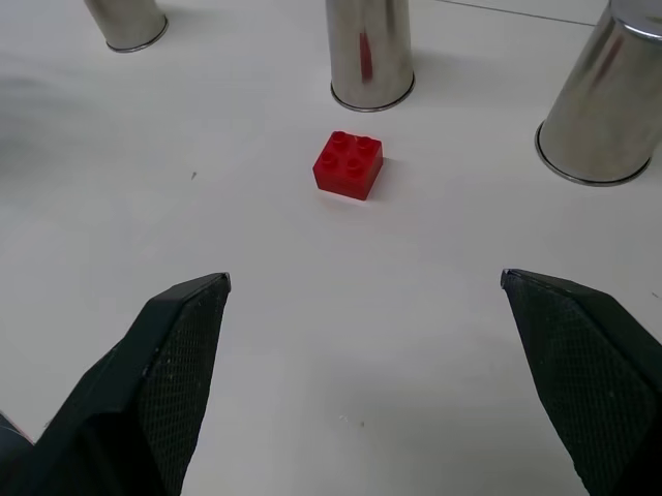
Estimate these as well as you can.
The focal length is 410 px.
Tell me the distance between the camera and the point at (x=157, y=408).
The depth is 6.2 centimetres.

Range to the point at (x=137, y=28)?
The depth is 34.7 centimetres.

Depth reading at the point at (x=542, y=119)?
25.7 centimetres, roughly.

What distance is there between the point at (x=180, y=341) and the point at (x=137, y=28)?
About 37.0 centimetres apart.

